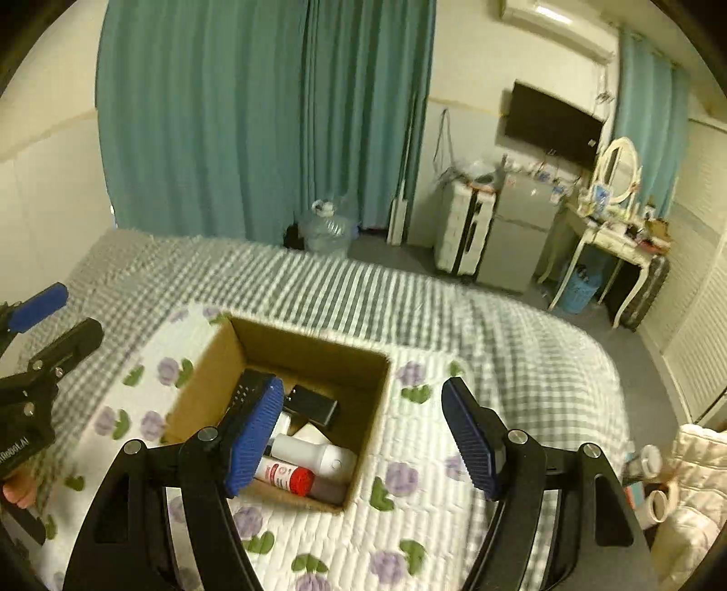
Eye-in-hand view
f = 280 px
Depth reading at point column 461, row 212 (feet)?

5.0

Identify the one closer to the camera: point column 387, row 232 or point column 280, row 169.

point column 280, row 169

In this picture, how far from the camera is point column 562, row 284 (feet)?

5.1

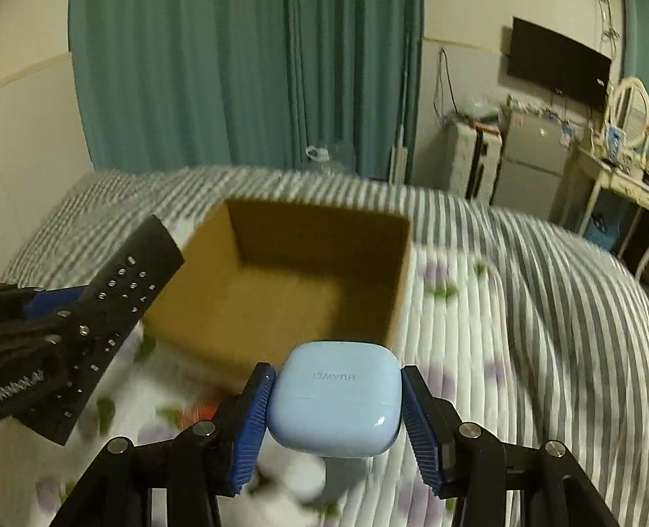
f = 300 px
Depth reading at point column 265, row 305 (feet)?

1.2

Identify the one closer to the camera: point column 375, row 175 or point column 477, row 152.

point column 477, row 152

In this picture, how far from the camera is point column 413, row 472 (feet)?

0.7

